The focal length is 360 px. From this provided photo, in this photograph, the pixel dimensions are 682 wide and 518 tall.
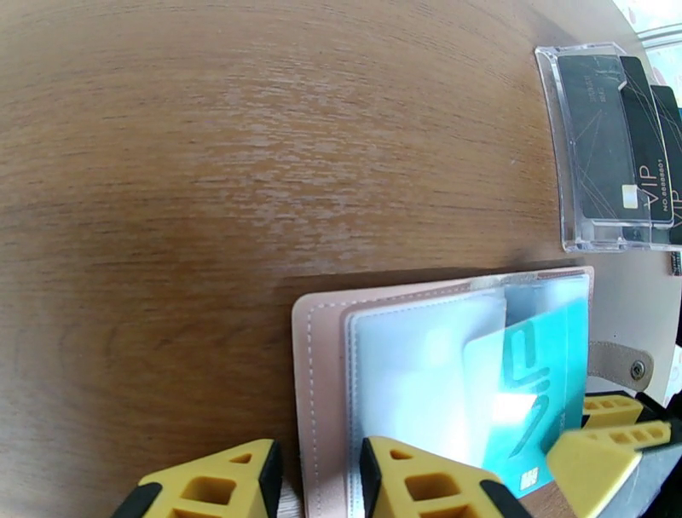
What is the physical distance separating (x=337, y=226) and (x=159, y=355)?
55 millimetres

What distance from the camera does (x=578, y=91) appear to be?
0.383 ft

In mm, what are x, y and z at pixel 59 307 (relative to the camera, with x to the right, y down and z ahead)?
(-63, 9, 66)

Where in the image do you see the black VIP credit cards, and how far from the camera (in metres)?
[609,135], 0.110 metres

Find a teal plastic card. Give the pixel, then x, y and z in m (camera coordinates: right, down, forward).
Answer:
(546,375), at (0.077, 0.038, 0.104)

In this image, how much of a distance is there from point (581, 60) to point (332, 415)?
184 millimetres

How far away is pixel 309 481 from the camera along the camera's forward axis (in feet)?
0.30

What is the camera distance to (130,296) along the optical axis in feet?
0.24

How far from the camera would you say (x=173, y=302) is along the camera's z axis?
0.254 feet

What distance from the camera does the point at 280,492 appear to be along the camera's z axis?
8.7 centimetres

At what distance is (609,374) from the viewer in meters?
0.17

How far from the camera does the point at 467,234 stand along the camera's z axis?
109 millimetres

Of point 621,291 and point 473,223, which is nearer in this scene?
point 473,223

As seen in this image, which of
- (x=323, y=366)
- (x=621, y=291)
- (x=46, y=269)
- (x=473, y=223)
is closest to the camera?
(x=46, y=269)

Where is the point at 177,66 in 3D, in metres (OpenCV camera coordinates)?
(-0.037, -0.051, 0.073)

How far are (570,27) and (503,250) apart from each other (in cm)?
19.1

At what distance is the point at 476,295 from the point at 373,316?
0.03 metres

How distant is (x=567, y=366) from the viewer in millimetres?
106

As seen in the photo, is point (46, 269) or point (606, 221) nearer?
point (46, 269)
